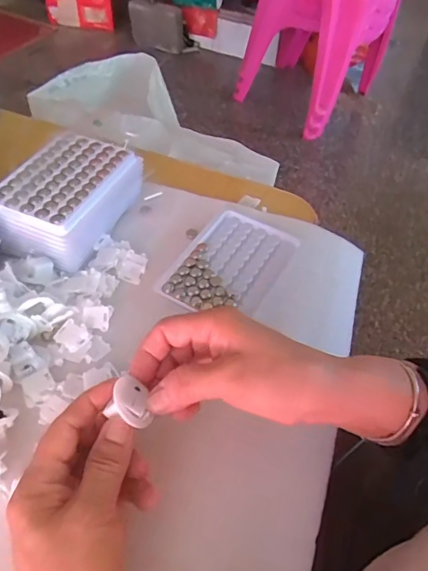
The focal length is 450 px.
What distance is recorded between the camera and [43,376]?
346mm

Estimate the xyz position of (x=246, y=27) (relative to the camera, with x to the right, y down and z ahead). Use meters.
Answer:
(0.165, -1.322, 2.264)

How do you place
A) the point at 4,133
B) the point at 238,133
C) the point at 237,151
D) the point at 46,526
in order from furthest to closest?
the point at 238,133 → the point at 237,151 → the point at 4,133 → the point at 46,526

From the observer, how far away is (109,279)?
1.333 ft

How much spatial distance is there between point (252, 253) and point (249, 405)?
191mm

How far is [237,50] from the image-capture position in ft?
7.88

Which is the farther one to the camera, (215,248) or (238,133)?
(238,133)

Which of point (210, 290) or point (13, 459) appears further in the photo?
point (210, 290)

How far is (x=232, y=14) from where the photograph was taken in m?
2.29

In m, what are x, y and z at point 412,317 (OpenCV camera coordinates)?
(0.579, 0.094, 1.314)

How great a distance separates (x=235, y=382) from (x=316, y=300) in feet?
0.59

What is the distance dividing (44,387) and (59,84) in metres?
0.58

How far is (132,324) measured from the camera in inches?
14.97

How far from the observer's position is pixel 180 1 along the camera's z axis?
235.0 centimetres

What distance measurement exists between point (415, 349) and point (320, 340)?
3.075 ft

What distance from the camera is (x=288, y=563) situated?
0.30m

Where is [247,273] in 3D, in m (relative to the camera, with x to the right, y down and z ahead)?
(0.032, -0.011, 0.422)

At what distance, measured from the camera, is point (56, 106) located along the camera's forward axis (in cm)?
68.6

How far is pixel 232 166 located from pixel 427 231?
1196 millimetres

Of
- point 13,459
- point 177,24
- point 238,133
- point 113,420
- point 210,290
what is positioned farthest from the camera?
point 177,24

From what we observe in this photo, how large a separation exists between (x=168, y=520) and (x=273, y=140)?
1.69 meters

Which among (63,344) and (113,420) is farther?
(63,344)

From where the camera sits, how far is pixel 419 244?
1.58m
